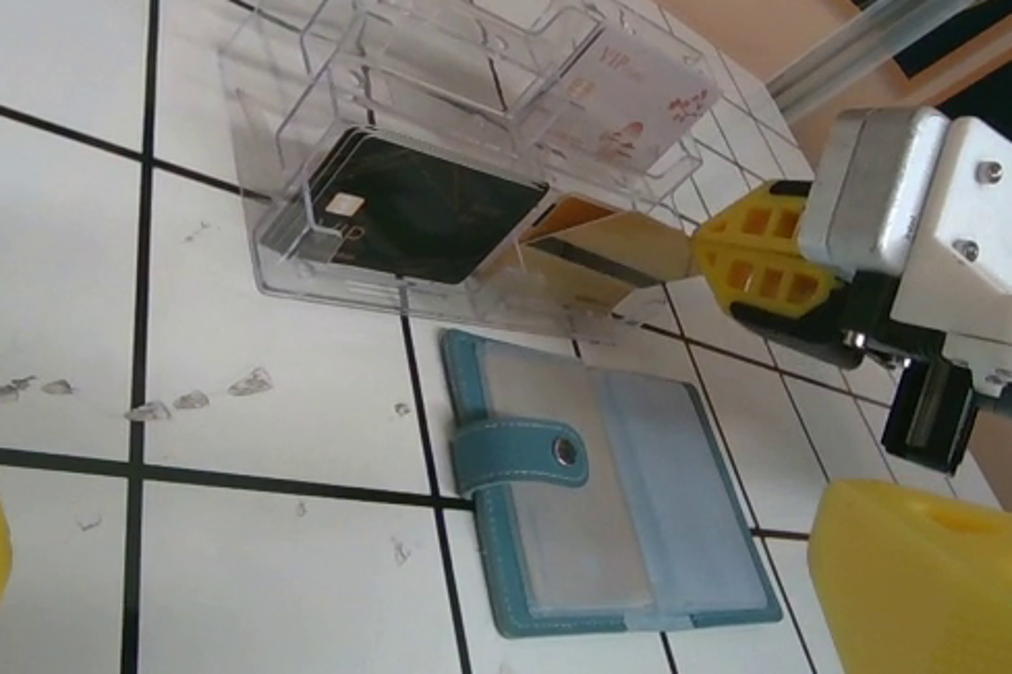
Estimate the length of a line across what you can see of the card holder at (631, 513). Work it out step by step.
Physical size ≈ 9.9 cm
Edges: (601, 372), (623, 630)
Apparent size = √((623 − 601)² + (630 − 372)²) = 259 px
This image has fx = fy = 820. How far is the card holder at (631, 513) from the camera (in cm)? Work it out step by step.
Distance = focal length × physical size ÷ apparent size = 820 × 9.9 ÷ 259 = 31.3 cm
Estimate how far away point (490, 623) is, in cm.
24.5
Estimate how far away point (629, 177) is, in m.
0.37
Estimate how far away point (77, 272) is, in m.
0.22
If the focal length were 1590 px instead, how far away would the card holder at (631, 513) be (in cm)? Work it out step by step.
Distance = focal length × physical size ÷ apparent size = 1590 × 9.9 ÷ 259 = 60.8 cm
